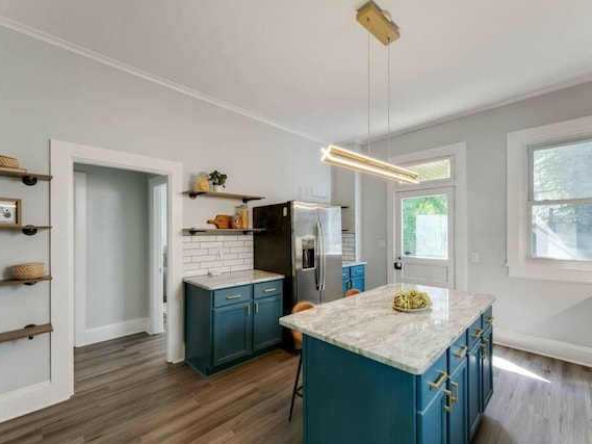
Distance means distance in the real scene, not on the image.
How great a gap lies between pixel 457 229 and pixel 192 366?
3.71m

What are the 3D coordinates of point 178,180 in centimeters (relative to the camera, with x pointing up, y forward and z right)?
(46, 308, -129)

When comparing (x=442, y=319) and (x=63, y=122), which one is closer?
(x=442, y=319)

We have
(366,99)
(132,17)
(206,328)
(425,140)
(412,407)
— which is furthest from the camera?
(425,140)

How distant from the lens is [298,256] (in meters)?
3.37

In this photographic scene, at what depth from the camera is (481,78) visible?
2.97 m

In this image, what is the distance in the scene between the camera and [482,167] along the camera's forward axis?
372 centimetres

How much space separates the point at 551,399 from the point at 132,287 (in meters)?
4.74

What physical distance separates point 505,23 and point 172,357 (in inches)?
168

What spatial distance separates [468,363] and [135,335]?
12.9ft

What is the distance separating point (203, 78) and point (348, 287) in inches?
132

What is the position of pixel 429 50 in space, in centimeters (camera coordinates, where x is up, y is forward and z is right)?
(150, 249, 117)

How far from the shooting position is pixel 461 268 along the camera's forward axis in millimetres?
3853

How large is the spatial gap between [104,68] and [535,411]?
473 centimetres

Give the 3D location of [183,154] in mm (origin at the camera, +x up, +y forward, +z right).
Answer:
(759, 3153, -1264)

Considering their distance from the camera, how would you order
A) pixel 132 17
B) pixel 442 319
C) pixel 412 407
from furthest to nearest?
pixel 132 17 > pixel 442 319 > pixel 412 407

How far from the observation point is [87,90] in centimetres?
251

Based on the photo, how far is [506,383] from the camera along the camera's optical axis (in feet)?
8.82

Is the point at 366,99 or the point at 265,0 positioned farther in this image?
the point at 366,99

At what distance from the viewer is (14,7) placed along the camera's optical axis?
78.7 inches

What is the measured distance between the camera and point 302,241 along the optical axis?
3435mm

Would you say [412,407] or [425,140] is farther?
[425,140]

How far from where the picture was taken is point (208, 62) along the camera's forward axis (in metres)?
2.65
